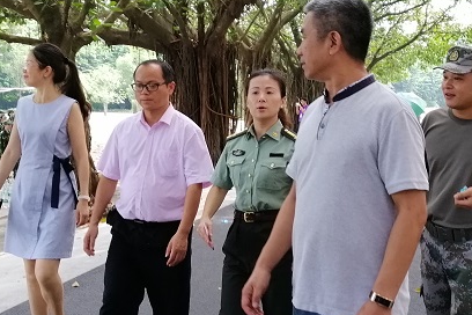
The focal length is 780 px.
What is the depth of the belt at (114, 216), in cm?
392.0
